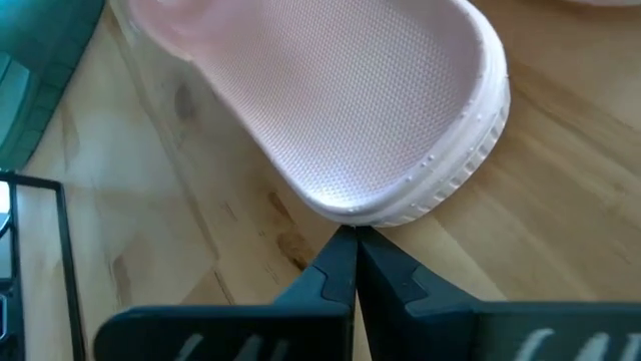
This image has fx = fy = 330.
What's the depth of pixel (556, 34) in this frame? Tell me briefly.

The camera is separated from pixel (556, 34) by 0.097 m.

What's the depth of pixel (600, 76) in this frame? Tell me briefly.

The camera is separated from pixel (600, 76) by 0.089 m.

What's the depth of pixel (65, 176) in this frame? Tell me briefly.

The camera is separated from pixel (65, 176) by 0.286 m.

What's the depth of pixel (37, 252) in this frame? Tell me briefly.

The camera is separated from pixel (37, 252) by 0.287 m.

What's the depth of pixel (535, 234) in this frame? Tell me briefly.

The camera is separated from pixel (535, 234) by 0.091 m.

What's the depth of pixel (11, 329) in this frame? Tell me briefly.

The camera is separated from pixel (11, 329) by 0.268 m.

